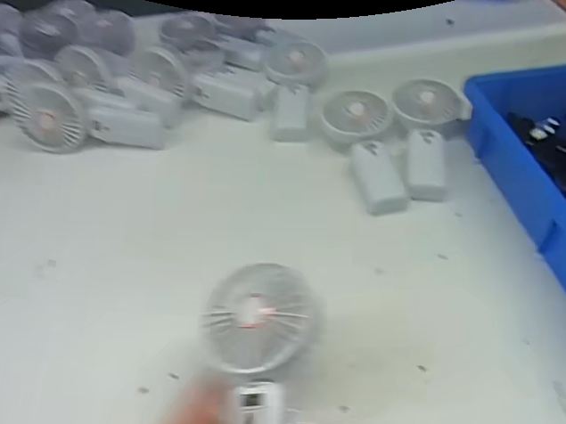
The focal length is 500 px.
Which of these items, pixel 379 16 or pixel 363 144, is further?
pixel 379 16

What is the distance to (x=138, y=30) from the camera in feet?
2.816

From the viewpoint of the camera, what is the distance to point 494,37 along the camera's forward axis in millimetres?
870

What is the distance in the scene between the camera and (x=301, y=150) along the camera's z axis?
2.209 feet

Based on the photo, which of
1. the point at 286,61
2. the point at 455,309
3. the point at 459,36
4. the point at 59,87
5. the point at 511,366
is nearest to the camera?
the point at 511,366

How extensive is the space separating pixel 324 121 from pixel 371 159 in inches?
3.43

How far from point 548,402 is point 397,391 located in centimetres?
11.9

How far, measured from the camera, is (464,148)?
0.600 meters

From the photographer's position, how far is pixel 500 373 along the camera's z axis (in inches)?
16.54

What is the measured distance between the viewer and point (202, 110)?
0.706 metres

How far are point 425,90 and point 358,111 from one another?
0.094 meters

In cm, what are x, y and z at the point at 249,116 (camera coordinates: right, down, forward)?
(-4.8, -13.5, 70.3)

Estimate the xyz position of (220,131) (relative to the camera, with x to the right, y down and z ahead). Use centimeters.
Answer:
(-8.6, -11.1, 69.0)

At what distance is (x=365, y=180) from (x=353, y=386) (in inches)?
9.45

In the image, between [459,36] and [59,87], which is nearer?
[59,87]

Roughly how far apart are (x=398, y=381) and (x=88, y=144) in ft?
1.672

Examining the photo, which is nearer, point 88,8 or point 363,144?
point 363,144

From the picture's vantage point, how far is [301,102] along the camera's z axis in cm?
68.8

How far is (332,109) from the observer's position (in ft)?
2.066

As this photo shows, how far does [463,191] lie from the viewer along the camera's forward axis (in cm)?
55.7

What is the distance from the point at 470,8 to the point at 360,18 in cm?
20.0

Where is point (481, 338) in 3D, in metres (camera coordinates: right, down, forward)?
(0.176, 0.113, 0.443)

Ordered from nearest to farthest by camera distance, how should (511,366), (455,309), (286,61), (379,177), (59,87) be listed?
(511,366)
(455,309)
(379,177)
(59,87)
(286,61)
